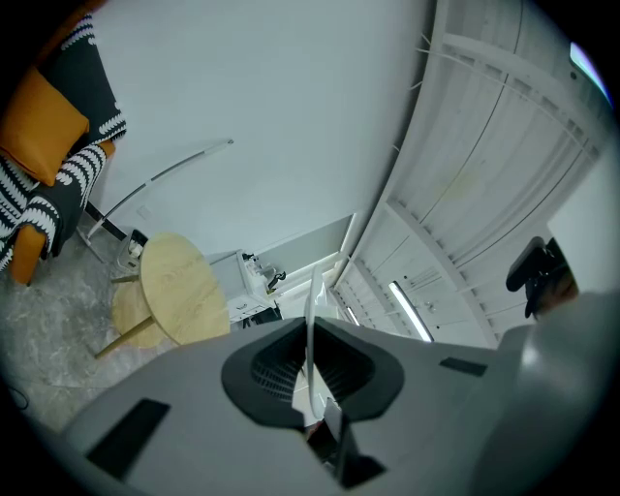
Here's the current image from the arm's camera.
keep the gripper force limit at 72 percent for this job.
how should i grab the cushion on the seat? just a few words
pinch a soft edge and lift

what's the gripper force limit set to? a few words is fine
72 percent

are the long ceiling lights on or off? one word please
on

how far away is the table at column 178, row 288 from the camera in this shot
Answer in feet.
Around 1.5 ft.

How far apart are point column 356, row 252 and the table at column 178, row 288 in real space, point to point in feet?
Around 10.0 ft.

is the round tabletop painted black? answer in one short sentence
no, it's a light wood colour.

